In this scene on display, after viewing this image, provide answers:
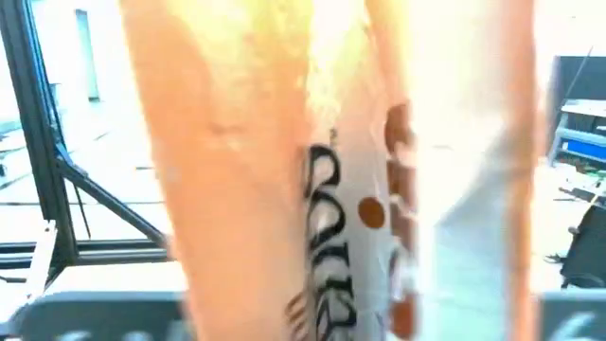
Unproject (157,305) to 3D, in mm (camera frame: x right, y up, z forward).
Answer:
(-16, -15, 34)

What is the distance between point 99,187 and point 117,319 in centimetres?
66.1

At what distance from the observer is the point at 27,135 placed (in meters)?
0.53

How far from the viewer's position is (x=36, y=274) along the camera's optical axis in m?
0.55

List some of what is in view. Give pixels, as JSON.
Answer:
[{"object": "box", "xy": [312, 189]}]

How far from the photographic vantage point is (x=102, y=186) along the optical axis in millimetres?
593

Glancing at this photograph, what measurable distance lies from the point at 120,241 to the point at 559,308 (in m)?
0.79

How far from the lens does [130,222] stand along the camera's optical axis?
0.61 meters

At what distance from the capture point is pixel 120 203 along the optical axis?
1.973ft

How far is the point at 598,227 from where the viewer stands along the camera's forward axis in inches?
42.07

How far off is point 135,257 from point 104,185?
0.17 meters

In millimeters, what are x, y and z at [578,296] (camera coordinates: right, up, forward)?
(32, -14, 35)

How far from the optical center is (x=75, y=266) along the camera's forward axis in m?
0.62

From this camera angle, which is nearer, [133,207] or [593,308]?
[593,308]

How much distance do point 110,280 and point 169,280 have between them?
4.44 inches

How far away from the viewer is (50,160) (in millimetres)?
551

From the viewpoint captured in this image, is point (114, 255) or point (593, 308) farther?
point (114, 255)

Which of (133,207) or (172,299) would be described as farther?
(133,207)
